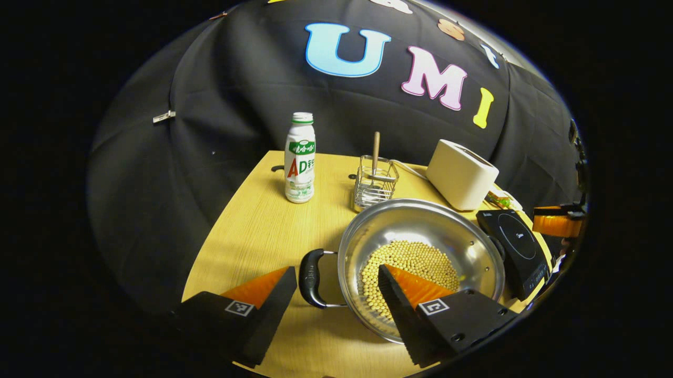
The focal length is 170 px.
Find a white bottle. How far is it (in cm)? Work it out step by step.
Location: (299, 157)
Edges: (284, 157), (314, 158)
Apparent size = sqrt((314 - 284)^2 + (158 - 157)^2) = 30 px
True size: about 5.4 cm
Distance = focal length * true size / apparent size = 170 * 5.4 / 30 = 30.6 cm
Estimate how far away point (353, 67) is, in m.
0.451
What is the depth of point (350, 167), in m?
0.531
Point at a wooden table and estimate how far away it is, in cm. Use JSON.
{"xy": [263, 231], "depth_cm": 26.0}
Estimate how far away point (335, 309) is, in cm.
16.4
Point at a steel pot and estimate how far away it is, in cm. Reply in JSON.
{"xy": [420, 220], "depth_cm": 28.7}
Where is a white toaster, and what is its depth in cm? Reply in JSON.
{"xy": [460, 173], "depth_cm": 37.8}
